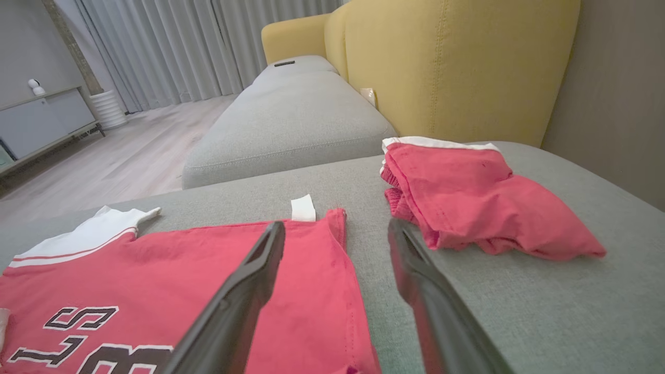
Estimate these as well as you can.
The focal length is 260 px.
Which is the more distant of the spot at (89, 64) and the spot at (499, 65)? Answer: The spot at (89, 64).
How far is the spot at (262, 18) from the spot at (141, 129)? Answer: 6.3 feet.
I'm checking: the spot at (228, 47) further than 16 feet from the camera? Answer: No.
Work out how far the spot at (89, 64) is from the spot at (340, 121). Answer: 12.5 feet.
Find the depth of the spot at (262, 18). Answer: 10.0 feet.
